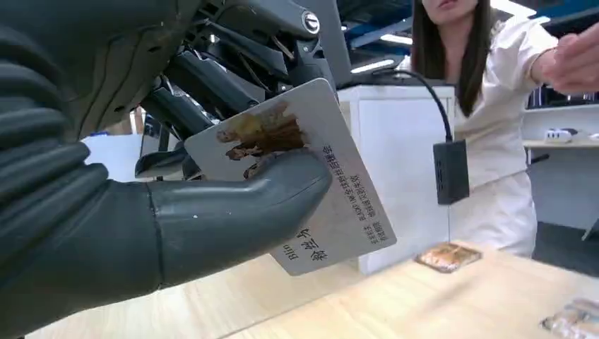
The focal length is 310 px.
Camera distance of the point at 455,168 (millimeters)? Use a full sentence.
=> The point at 455,168 sits 323 mm from the camera.
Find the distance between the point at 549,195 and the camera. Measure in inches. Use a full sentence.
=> Along the camera's viewing axis, the point at 549,195 is 73.0 in out.
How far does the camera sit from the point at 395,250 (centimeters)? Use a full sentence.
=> From where the picture was taken, the point at 395,250 is about 43.1 cm away.
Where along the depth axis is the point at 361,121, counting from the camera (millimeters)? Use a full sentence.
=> From the viewpoint of this photo, the point at 361,121 is 377 mm away.
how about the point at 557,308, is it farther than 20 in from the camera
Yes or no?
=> No
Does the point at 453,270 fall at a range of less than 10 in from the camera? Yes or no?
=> No
